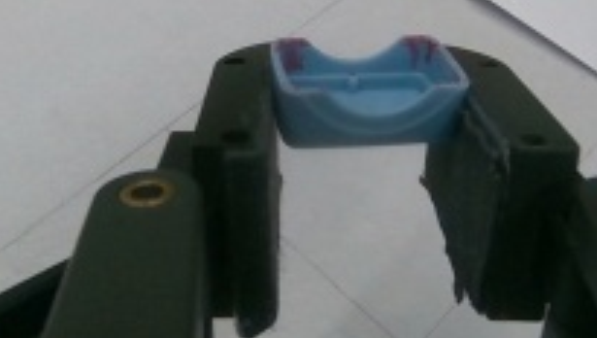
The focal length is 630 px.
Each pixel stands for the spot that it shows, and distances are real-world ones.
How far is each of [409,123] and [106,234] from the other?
38mm

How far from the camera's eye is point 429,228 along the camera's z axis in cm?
16.2

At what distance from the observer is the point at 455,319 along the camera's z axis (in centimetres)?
14.9

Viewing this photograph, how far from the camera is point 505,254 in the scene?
0.080 metres

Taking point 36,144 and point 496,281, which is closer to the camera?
point 496,281

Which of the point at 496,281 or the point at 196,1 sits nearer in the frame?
the point at 496,281

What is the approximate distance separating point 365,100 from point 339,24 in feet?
0.425

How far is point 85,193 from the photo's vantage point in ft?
0.567

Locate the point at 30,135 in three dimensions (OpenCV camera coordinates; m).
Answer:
(-0.077, -0.010, 0.184)

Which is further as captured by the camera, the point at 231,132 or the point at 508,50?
the point at 508,50

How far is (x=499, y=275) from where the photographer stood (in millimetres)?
82

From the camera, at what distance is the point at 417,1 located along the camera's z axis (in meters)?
0.206

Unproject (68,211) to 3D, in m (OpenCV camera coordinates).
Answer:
(-0.061, 0.011, 0.170)

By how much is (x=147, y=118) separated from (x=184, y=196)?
0.379 ft

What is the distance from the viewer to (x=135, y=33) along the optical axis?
8.04 inches

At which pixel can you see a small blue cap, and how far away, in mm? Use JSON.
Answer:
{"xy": [368, 88], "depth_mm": 80}

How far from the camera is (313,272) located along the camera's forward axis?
0.157 meters

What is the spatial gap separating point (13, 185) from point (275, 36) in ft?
0.291
